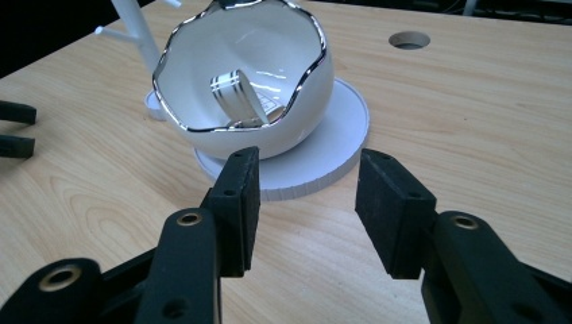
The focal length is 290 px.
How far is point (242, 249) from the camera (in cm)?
7.8
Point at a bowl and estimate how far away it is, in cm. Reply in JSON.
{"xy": [221, 53], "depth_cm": 26.1}
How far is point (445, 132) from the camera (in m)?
0.259
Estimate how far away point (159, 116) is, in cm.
32.5
